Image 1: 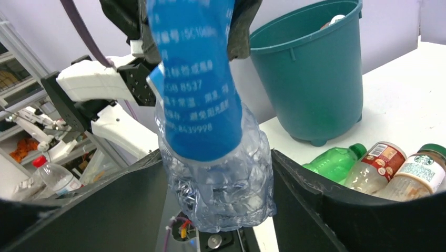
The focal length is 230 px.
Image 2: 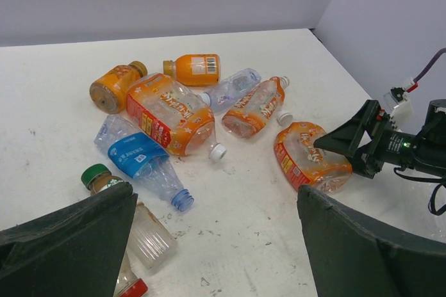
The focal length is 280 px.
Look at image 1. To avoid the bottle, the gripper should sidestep left.
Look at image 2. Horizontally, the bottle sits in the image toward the left.
